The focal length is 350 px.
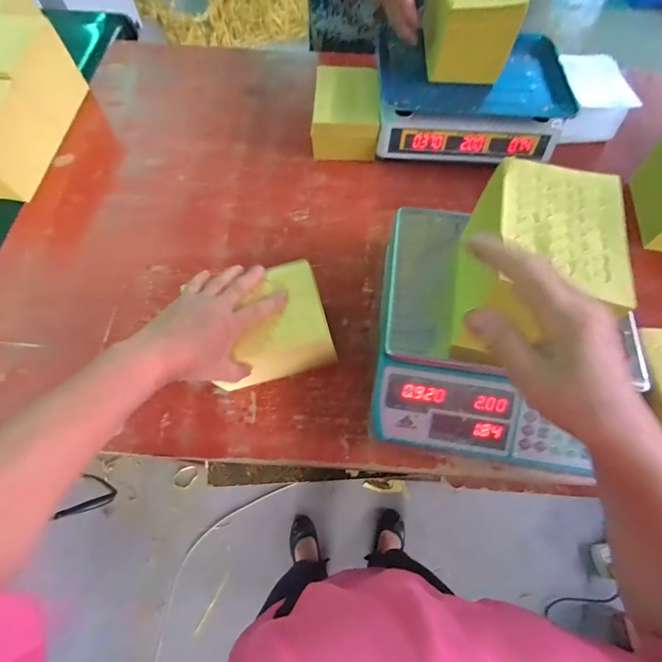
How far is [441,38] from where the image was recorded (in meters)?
0.56

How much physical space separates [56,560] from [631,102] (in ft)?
5.32

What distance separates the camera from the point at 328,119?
602 millimetres

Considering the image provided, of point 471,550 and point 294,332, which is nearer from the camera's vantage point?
point 294,332

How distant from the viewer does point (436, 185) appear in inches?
25.65

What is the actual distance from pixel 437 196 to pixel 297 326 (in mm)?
401

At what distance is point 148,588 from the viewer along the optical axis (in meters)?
1.00

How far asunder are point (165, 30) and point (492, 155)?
2.48 meters

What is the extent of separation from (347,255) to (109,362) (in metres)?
0.39

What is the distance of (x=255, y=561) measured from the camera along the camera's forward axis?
45.07 inches

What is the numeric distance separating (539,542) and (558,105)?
1207 mm

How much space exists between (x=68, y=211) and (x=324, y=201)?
17.79 inches

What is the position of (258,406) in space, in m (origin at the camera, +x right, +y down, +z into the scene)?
(-0.101, 0.105, 0.484)

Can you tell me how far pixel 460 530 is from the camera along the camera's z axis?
1176mm

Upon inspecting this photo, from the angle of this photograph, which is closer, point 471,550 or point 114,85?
point 114,85

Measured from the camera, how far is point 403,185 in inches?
25.89

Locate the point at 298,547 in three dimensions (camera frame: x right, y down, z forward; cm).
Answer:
(-10.4, 69.2, 112.2)

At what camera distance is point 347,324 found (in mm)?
540

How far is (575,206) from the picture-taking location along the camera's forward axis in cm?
35.3

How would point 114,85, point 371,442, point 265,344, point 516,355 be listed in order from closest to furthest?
point 516,355
point 265,344
point 371,442
point 114,85

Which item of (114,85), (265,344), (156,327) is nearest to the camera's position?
(156,327)

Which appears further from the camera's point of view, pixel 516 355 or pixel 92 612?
pixel 92 612

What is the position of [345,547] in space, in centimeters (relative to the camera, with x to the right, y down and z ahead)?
(4.5, 70.1, 113.6)
